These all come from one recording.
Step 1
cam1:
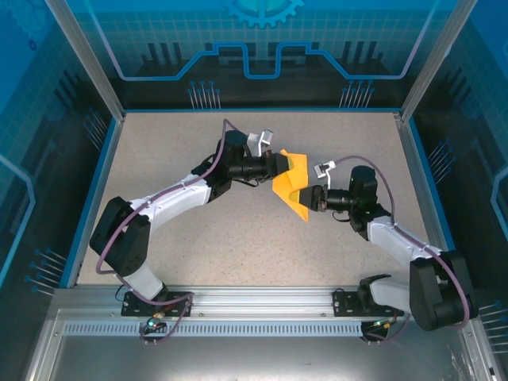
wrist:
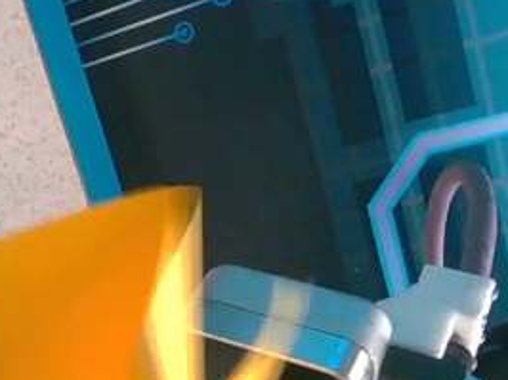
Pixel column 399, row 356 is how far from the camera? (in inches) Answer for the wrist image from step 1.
6.0 inches
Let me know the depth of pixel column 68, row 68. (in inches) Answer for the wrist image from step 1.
24.6 inches
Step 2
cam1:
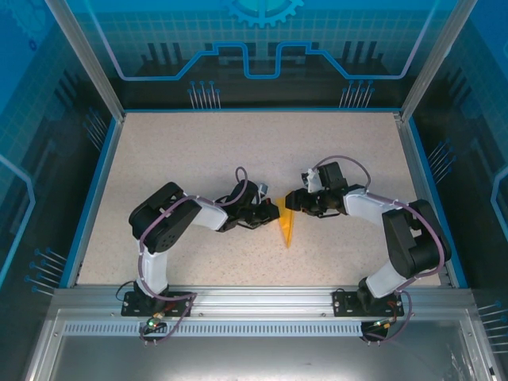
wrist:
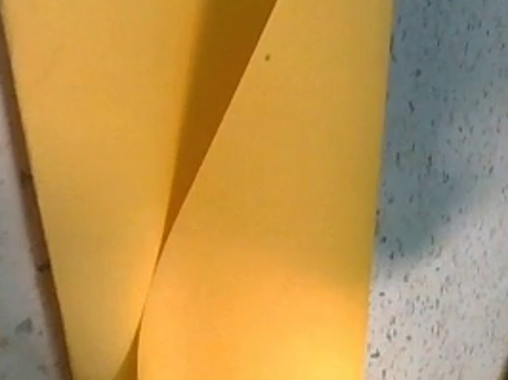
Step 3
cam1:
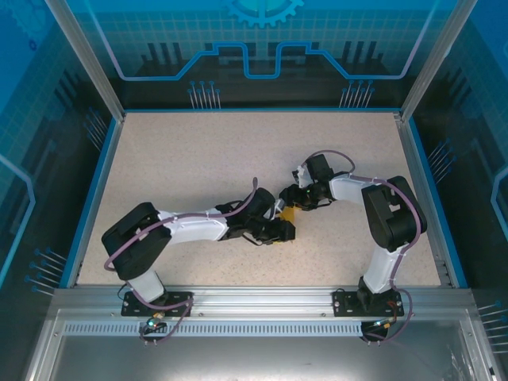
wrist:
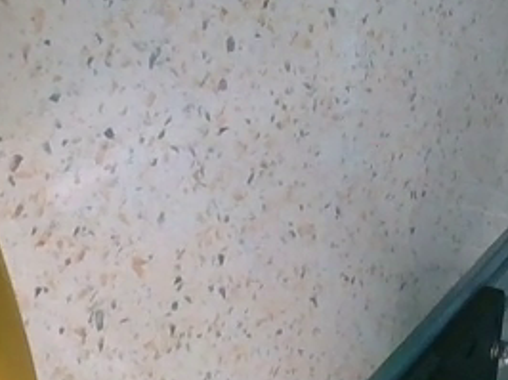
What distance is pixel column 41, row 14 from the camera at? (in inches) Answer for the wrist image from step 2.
2.9 inches
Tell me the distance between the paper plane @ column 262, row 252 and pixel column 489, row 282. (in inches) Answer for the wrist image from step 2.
7.0 inches
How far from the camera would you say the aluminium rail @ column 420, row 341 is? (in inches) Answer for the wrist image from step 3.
13.9 inches
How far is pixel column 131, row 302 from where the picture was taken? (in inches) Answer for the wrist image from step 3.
7.1 inches
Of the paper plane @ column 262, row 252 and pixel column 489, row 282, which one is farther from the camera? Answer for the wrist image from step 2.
Pixel column 489, row 282
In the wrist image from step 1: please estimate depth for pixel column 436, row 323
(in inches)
6.2 inches
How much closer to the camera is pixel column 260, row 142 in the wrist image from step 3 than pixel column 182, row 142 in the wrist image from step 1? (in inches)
17.5 inches
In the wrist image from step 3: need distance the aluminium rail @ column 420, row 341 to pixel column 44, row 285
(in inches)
9.3 inches
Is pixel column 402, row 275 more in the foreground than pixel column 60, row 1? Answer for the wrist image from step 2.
No
